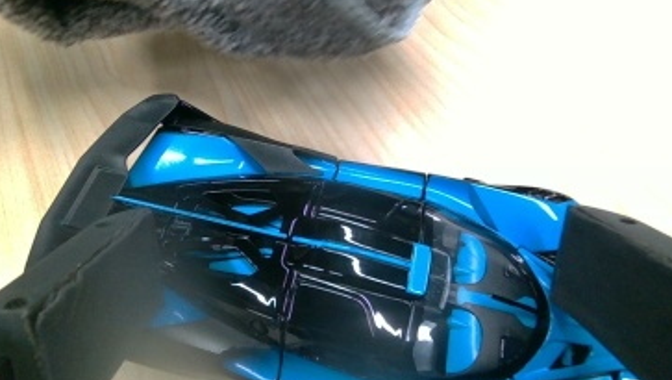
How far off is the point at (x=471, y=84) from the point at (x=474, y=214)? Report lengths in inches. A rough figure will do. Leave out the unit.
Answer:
3
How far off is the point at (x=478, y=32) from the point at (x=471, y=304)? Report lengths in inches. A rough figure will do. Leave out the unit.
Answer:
5
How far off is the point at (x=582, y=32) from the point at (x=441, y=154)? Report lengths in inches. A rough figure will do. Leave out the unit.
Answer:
4
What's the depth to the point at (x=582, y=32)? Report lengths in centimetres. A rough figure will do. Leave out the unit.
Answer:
17
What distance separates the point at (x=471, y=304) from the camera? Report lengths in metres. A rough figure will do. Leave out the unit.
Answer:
0.09
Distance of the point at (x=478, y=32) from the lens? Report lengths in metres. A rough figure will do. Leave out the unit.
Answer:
0.18
